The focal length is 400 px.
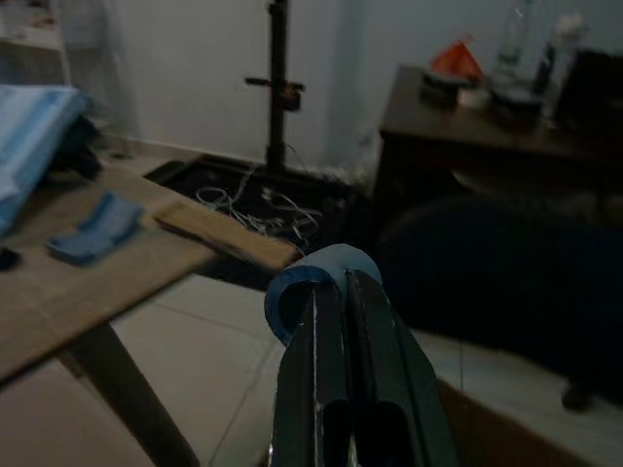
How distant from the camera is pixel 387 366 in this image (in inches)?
2.92

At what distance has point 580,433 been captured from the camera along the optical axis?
0.987 m

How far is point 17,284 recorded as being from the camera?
0.296m

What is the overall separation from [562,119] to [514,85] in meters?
0.215

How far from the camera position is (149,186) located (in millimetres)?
453

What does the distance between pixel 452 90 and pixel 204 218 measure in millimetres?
993

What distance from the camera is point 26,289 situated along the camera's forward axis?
0.956 ft

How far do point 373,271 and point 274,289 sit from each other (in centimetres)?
3.1

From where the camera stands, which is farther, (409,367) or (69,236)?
(69,236)

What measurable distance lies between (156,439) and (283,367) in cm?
53.2

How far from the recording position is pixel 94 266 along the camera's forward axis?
1.057 feet

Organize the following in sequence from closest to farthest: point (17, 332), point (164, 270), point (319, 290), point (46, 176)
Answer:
point (319, 290)
point (17, 332)
point (164, 270)
point (46, 176)

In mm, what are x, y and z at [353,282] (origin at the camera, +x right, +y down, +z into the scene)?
(10, 13, 99)

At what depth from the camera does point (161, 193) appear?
0.439 meters

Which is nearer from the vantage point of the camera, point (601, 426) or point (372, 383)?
point (372, 383)

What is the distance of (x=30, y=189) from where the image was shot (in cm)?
37.3

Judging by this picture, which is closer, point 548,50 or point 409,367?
point 409,367

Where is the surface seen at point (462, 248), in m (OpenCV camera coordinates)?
(0.187, 0.023, 0.497)

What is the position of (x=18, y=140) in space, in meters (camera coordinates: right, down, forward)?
(-0.273, -0.083, 0.373)

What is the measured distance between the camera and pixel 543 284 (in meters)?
0.463

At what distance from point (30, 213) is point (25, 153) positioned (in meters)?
0.058

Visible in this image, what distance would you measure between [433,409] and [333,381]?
0.058ft

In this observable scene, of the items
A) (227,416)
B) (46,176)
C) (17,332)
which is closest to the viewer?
(17,332)
